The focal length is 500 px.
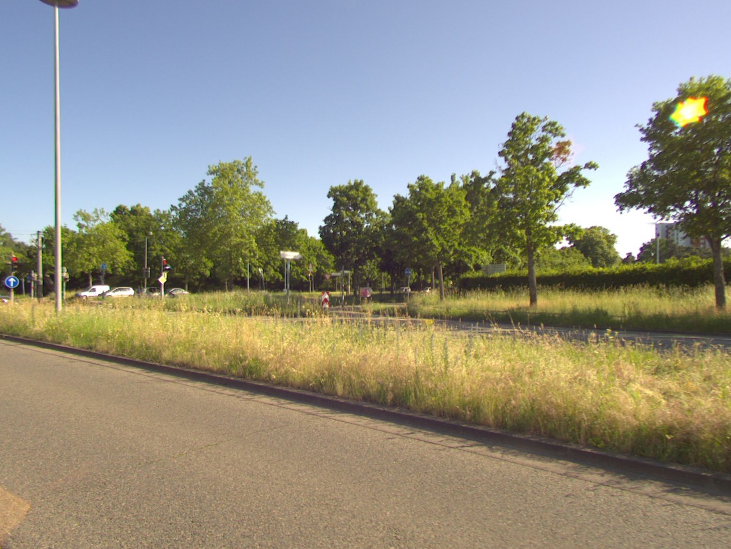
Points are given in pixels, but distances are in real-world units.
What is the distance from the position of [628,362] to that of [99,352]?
9854 mm

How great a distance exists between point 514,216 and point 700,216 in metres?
8.29

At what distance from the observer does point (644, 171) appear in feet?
72.0

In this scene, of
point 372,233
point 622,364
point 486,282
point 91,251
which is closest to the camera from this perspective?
point 622,364

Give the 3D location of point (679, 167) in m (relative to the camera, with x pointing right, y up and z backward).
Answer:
(12.74, 4.23, -21.00)

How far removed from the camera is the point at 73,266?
6437cm

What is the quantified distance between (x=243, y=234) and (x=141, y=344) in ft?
121

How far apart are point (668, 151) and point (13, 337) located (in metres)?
24.6

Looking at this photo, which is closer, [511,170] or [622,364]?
[622,364]

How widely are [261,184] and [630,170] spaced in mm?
31506

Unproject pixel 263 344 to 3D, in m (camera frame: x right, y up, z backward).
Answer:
(-1.70, -1.13, -8.18)

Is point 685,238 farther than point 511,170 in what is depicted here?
No

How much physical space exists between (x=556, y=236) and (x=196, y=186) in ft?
109

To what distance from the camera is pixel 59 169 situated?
694 inches

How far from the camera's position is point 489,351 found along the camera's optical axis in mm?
7802

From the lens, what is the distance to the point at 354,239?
158 ft

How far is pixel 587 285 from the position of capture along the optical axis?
3735 cm

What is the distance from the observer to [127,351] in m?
9.97

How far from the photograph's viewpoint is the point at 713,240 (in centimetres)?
2317

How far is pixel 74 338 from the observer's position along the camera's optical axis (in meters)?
11.8

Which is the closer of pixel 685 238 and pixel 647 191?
pixel 647 191

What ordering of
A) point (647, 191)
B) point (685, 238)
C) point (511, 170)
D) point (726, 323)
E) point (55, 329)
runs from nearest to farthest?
point (55, 329) < point (726, 323) < point (647, 191) < point (685, 238) < point (511, 170)

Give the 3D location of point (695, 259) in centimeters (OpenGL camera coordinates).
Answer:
(2194, 99, -3431)
